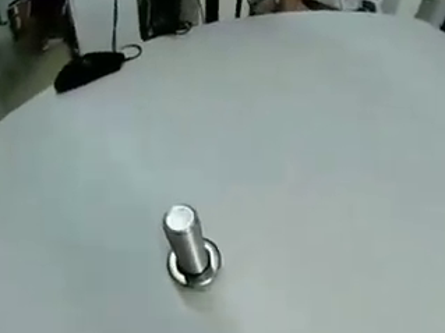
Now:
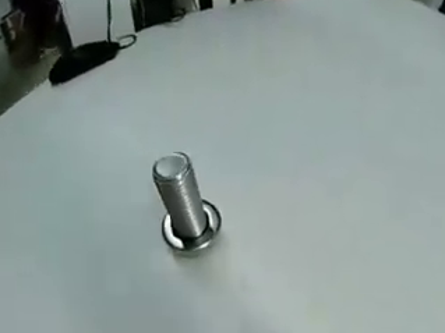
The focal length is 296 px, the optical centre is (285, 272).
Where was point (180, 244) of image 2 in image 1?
[183, 279]
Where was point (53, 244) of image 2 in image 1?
[60, 265]
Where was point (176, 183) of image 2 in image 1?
[185, 235]
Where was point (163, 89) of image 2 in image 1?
[168, 111]
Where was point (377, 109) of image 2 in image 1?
[373, 143]
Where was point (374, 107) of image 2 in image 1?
[371, 142]
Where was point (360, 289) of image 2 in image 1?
[344, 325]
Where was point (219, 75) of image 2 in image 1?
[223, 100]
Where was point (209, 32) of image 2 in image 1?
[215, 49]
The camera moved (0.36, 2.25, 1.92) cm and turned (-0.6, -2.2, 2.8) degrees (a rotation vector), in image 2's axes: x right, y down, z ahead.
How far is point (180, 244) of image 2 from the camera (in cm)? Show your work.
Same point in image 1: (183, 279)
Lens distortion: too large to triangulate
Estimated depth ≈ 16.7 cm
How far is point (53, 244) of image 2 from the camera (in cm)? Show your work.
Same point in image 1: (60, 265)
Lens distortion: too large to triangulate
Estimated depth ≈ 17.3 cm
